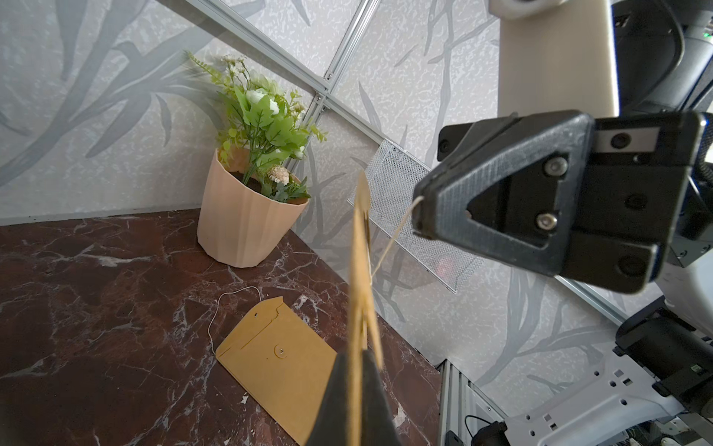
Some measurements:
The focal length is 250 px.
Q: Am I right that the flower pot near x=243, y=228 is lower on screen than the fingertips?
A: no
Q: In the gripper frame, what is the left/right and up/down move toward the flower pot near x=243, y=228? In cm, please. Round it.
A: left 21 cm / down 13 cm
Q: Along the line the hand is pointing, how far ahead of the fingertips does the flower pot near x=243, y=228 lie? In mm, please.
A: 354 mm
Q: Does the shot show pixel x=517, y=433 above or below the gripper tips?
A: below
